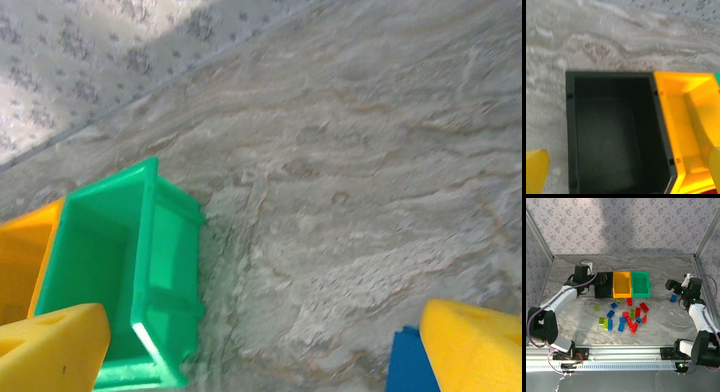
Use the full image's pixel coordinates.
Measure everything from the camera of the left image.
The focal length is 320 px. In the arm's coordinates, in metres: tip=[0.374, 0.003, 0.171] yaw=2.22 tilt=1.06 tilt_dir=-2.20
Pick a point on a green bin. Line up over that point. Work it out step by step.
Green bin: at (176, 245)
Going straight down, the gripper lands at: (370, 355)
Gap right in the image ≈ -0.145 m
Gap up in the image ≈ 0.092 m
Image right, in the arm's axes = (cos(yaw), sin(yaw)) = (cos(2.22), sin(2.22)) = (-0.605, 0.797)
Image up, in the arm's axes = (-sin(yaw), cos(yaw)) = (-0.797, -0.605)
Move = gap right × image right + gap up × image up = -0.145 × (-0.605, 0.797) + 0.092 × (-0.797, -0.605) = (0.014, -0.171) m
Target = tip + move = (0.374, 0.003) + (0.014, -0.171) = (0.388, -0.168) m
Distance to move = √(0.014² + (-0.171)²) = 0.172 m
Lined up before the move (within 0.02 m)? 0.172 ≥ 0.02, so no
